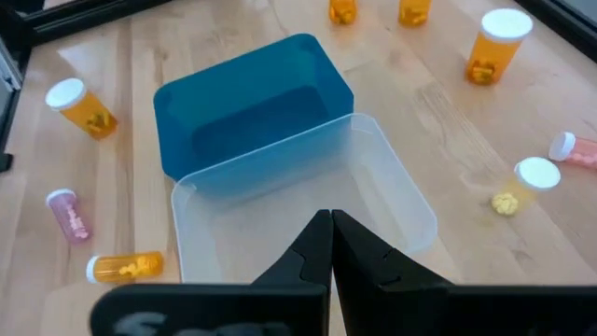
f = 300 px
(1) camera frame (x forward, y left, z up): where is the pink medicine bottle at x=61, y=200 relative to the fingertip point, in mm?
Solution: 215, 270, -15
